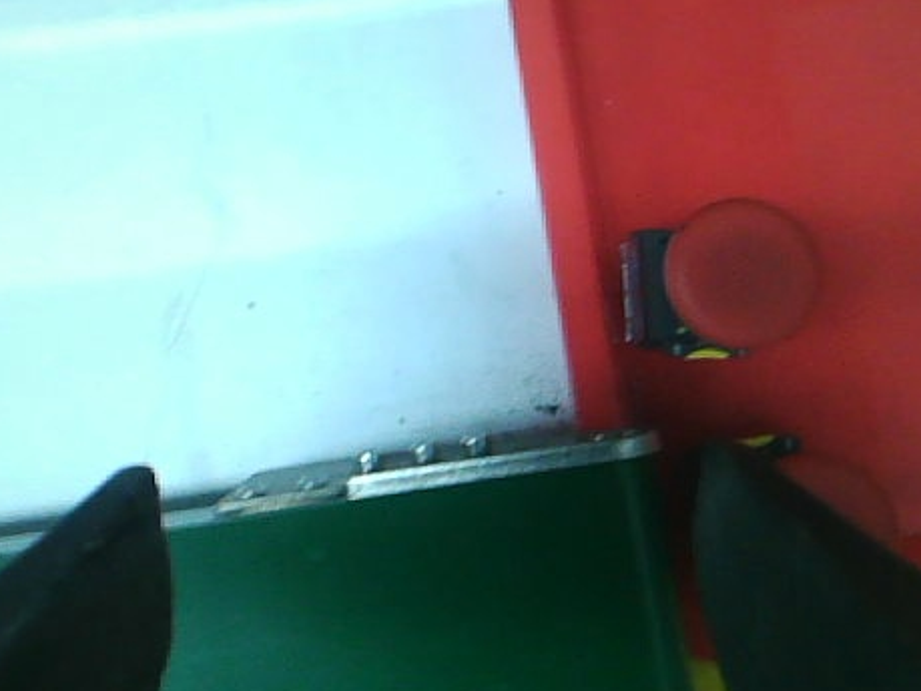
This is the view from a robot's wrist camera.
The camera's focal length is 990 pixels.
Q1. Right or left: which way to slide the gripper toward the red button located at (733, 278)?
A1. Right, judging by the image.

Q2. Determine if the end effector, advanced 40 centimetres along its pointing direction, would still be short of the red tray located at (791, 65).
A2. no

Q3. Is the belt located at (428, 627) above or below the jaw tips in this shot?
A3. In the shot, the belt located at (428, 627) is below the jaw tips.

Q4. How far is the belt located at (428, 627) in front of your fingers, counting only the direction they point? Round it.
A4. Estimated 9 centimetres.

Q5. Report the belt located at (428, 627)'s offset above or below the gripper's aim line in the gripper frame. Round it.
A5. Move 10 centimetres down.

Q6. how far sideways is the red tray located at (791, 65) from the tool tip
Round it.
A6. 12 centimetres to the right, more or less.

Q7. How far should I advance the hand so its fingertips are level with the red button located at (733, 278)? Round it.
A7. 13 centimetres forward.

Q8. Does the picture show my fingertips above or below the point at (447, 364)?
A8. In the picture, the fingertips are below the point at (447, 364).

